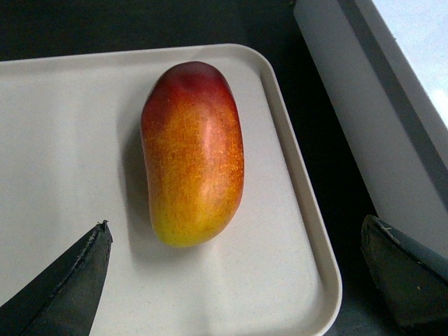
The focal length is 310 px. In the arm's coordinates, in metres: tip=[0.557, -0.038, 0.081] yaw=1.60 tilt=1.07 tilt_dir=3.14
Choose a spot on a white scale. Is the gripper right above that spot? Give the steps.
White scale: at (386, 79)
Spot straight below the gripper: (215, 277)
Offset right in the picture ≈ 0.083 m
Offset up in the picture ≈ 0.080 m
Picture right, in the arm's axes = (cos(yaw), sin(yaw)) = (cos(1.60), sin(1.60)) = (-0.029, 1.000)
Picture up, in the arm's axes = (-sin(yaw), cos(yaw)) = (-1.000, -0.029)
Move = offset right * picture right + offset up * picture up = 0.083 * (-0.029, 1.000) + 0.080 * (-1.000, -0.029) = (-0.082, 0.081) m
New position = tip + move = (0.557, -0.038) + (-0.082, 0.081) = (0.475, 0.043) m
Length of the move = sqrt((-0.082)^2 + 0.081^2) = 0.115 m
Lined up (within 0.02 m)? 0.115 >= 0.02, so no
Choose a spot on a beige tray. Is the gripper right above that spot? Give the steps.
Beige tray: at (29, 157)
Spot straight below the gripper: (215, 277)
Offset right in the picture ≈ -0.127 m
Offset up in the picture ≈ 0.079 m
Picture right, in the arm's axes = (cos(yaw), sin(yaw)) = (cos(1.60), sin(1.60)) = (-0.029, 1.000)
Picture up, in the arm's axes = (-sin(yaw), cos(yaw)) = (-1.000, -0.029)
Move = offset right * picture right + offset up * picture up = -0.127 * (-0.029, 1.000) + 0.079 * (-1.000, -0.029) = (-0.075, -0.129) m
New position = tip + move = (0.557, -0.038) + (-0.075, -0.129) = (0.482, -0.167) m
Length of the move = sqrt((-0.075)^2 + (-0.129)^2) = 0.149 m
Lined up (within 0.02 m)? 0.149 >= 0.02, so no
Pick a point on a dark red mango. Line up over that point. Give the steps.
Dark red mango: at (192, 154)
Spot straight below the gripper: (215, 277)
Offset right in the picture ≈ -0.015 m
Offset up in the picture ≈ 0.051 m
Picture right, in the arm's axes = (cos(yaw), sin(yaw)) = (cos(1.60), sin(1.60)) = (-0.029, 1.000)
Picture up, in the arm's axes = (-sin(yaw), cos(yaw)) = (-1.000, -0.029)
Move = offset right * picture right + offset up * picture up = -0.015 * (-0.029, 1.000) + 0.051 * (-1.000, -0.029) = (-0.051, -0.016) m
New position = tip + move = (0.557, -0.038) + (-0.051, -0.016) = (0.506, -0.054) m
Length of the move = sqrt((-0.051)^2 + (-0.016)^2) = 0.053 m
Lined up to begin with (within 0.02 m)? 0.053 >= 0.02, so no
